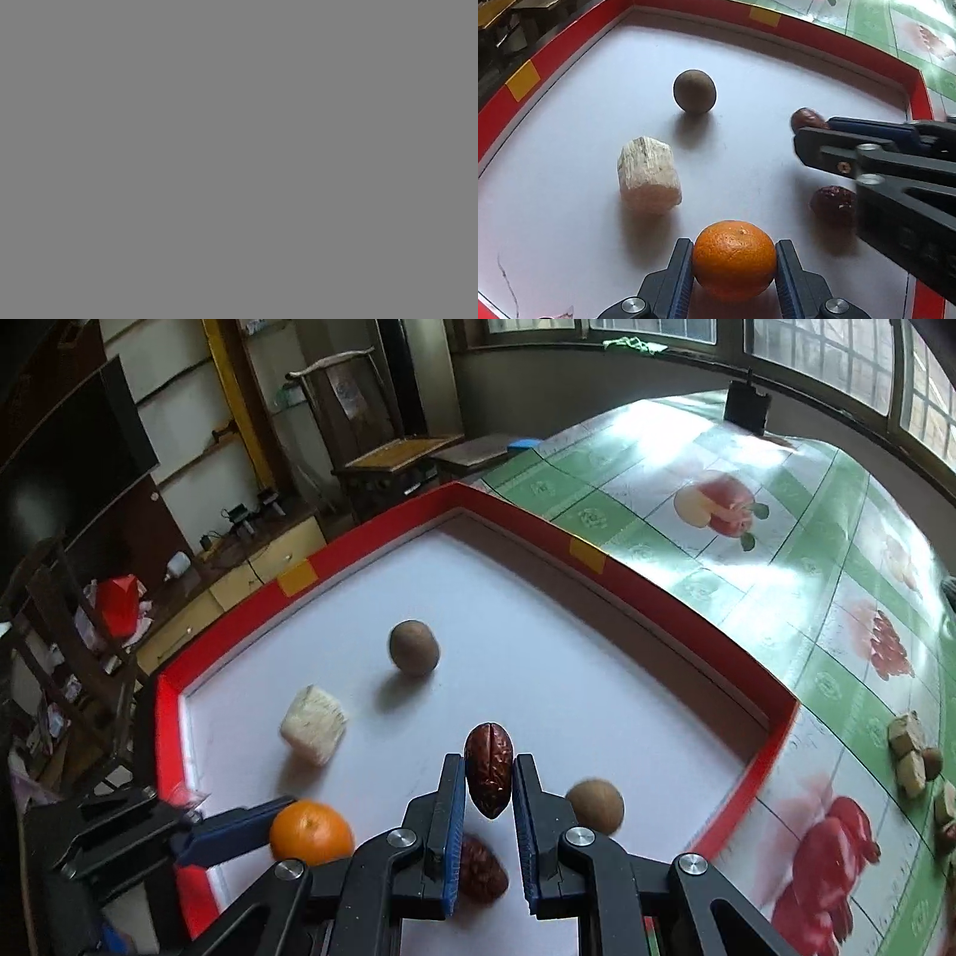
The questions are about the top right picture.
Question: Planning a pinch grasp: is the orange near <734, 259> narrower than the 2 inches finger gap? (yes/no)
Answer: Yes.

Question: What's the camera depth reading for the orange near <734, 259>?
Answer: 4.0 inches.

